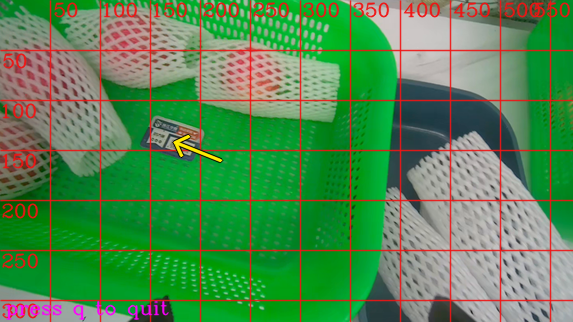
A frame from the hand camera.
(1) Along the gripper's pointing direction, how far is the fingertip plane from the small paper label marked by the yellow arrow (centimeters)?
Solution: 18.9
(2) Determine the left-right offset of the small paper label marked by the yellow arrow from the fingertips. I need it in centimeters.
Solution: 12.8 left
